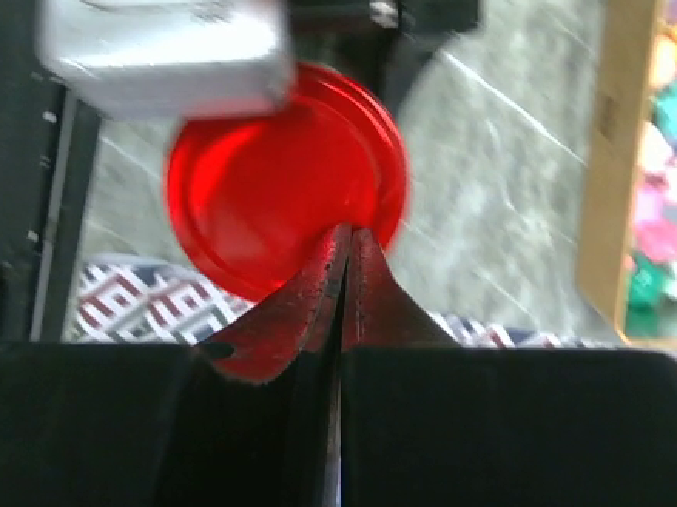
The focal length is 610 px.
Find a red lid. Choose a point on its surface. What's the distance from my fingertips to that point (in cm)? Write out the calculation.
Where the fingertips would meet: pixel (350, 242), depth ≈ 14.9 cm
Red lid: pixel (256, 185), depth ≈ 15.9 cm
Forward = object depth − fingertip depth = 15.9 − 14.9 = 1.0 cm
Right of the fingertips ≈ -2.5 cm
Down from the fingertips ≈ -1.3 cm
Straight-line distance = √(forward² + right² + down²) = √(1.0² + (-2.5)² + (-1.3)²) = 3.0 cm
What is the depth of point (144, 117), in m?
0.121
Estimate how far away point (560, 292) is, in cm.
30.9
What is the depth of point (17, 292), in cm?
28.6
